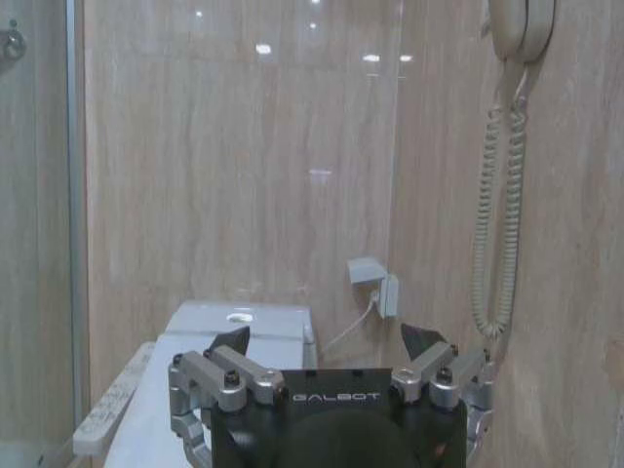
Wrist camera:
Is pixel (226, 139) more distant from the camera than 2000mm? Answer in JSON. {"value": false}
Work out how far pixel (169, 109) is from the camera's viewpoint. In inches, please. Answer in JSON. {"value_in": 41.4}
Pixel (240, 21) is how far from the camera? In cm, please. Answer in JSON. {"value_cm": 105.2}
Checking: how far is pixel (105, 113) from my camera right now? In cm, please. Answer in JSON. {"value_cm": 104.3}
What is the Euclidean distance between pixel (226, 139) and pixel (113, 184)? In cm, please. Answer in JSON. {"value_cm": 40.1}
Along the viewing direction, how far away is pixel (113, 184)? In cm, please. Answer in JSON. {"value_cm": 105.8}
